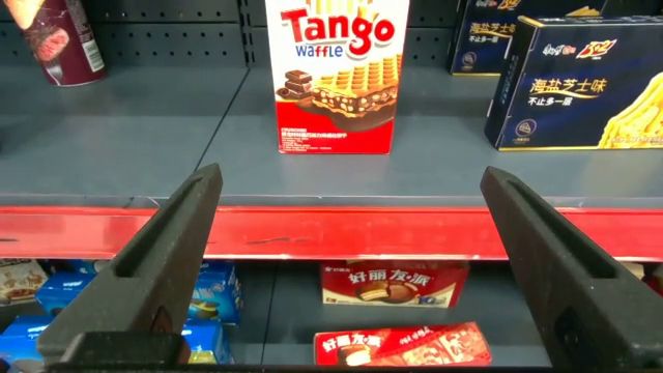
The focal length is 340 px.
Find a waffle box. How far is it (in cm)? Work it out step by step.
Pixel: (336, 73)
Endpoints: (272, 77), (400, 77)
Apparent span = 400 - 272 = 128 px
Real span ≈ 9.5 cm
Depth = focal length · real span / apparent span = 340 · 9.5 / 128 = 25.2 cm
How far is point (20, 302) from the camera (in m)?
0.604
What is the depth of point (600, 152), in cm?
29.1
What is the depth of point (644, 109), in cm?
27.4
